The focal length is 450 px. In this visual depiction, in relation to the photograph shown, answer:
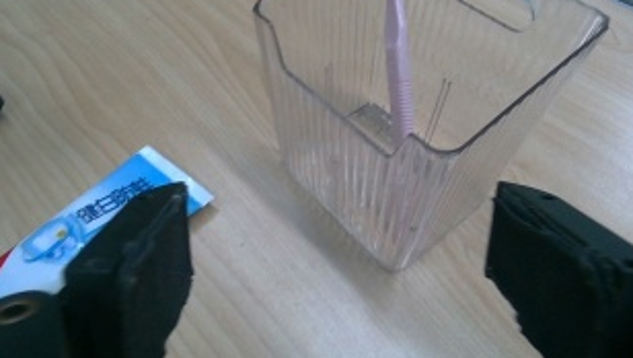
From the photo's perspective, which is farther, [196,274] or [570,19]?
[196,274]

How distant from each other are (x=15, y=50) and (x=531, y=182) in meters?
0.38

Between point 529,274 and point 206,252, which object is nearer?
point 529,274

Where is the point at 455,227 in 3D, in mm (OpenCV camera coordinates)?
(76, 27, 247)

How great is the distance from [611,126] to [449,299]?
0.17 m

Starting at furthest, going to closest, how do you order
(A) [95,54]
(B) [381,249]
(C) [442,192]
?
(A) [95,54]
(B) [381,249]
(C) [442,192]

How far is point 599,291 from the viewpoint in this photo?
68 millimetres

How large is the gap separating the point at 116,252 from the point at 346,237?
0.601ft

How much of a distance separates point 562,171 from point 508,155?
91mm

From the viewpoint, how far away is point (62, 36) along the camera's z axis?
349 millimetres

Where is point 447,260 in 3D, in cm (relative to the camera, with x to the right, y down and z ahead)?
(6.8, 4.3, 23.7)

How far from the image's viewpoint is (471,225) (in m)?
0.25

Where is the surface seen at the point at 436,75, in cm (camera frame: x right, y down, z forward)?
(6.5, -5.6, 24.5)

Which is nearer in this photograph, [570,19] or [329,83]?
[570,19]

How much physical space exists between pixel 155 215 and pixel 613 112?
317 mm

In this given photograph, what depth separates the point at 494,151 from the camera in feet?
0.58

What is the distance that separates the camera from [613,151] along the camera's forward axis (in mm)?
280

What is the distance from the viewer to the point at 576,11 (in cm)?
17.3

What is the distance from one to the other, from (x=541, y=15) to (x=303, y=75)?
11.3 cm

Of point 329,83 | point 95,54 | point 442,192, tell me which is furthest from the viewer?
point 95,54

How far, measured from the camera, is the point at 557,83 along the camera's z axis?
0.552 ft

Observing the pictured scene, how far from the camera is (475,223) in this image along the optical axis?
0.819ft

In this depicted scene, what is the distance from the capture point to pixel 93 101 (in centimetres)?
30.6
